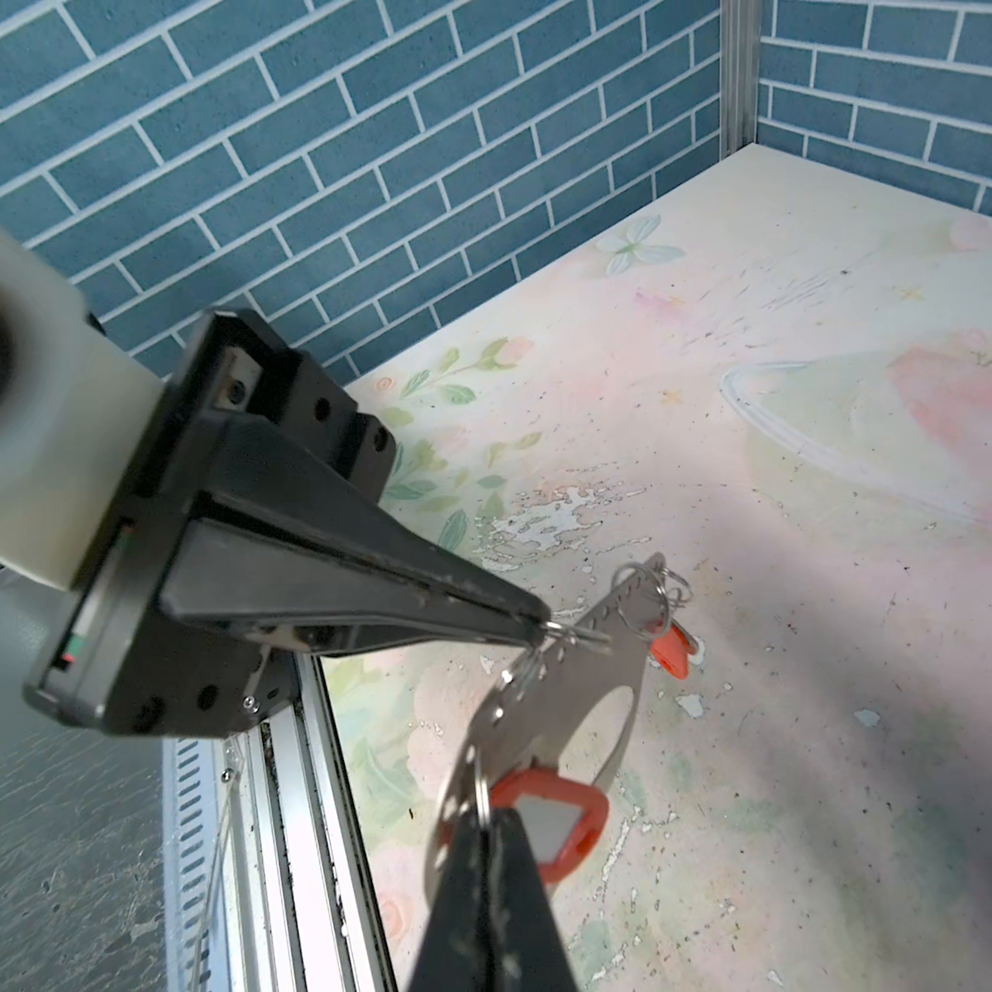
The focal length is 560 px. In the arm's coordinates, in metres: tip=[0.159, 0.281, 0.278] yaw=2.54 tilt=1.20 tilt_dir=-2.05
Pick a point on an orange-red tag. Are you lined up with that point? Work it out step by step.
Orange-red tag: pixel (570, 811)
Going straight down, the gripper lands at: (633, 969)
Offset right in the picture ≈ 0.012 m, ignoring height (the point only appears left of the landing spot because of the viewpoint)
Offset up in the picture ≈ 0.011 m
Picture right, in the arm's axes = (cos(yaw), sin(yaw)) = (cos(2.54), sin(2.54)) = (-0.824, 0.566)
Picture up, in the arm's axes = (-sin(yaw), cos(yaw)) = (-0.566, -0.824)
Move = offset right · picture right + offset up · picture up = 0.012 · (-0.824, 0.566) + 0.011 · (-0.566, -0.824) = (-0.016, -0.002) m
Goal = tip + move = (0.159, 0.281) + (-0.016, -0.002) = (0.143, 0.279) m
Distance to move = √((-0.016)² + (-0.002)²) = 0.016 m
Lined up (within 0.02 m)? 0.016 < 0.02, so yes
